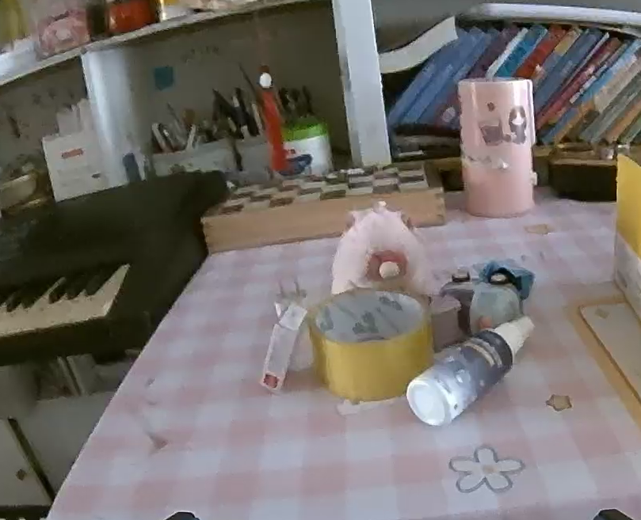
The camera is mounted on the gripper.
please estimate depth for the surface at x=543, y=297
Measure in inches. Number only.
18.7
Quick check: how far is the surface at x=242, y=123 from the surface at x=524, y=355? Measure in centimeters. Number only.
70.9
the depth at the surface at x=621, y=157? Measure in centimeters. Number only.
44.3
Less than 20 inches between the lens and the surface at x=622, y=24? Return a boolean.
False
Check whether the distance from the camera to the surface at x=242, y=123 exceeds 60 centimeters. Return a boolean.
True
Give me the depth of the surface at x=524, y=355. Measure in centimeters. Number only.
39.6
